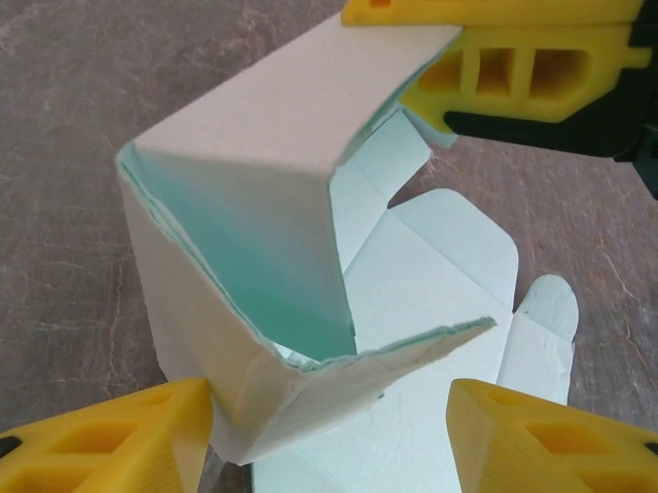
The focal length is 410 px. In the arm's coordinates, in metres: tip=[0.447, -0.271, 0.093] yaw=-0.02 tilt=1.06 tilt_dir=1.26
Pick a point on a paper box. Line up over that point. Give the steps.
Paper box: at (302, 295)
Spot straight below the gripper: (242, 433)
Gap right in the picture ≈ -0.020 m (measured parallel to the ground, though from here the point appears right of the landing spot)
Gap up in the picture ≈ 0.008 m
Picture right, in the arm's axes = (cos(yaw), sin(yaw)) = (cos(-0.02), sin(-0.02)) = (1.000, -0.020)
Picture up, in the arm's axes = (-sin(yaw), cos(yaw)) = (0.020, 1.000)
Move = gap right × picture right + gap up × picture up = -0.020 × (1.000, -0.020) + 0.008 × (0.020, 1.000) = (-0.020, 0.008) m
New position = tip + move = (0.447, -0.271) + (-0.020, 0.008) = (0.427, -0.263) m
Distance to move = √((-0.020)² + 0.008²) = 0.022 m
Lined up before the move (within 0.02 m)? 0.022 ≥ 0.02, so no
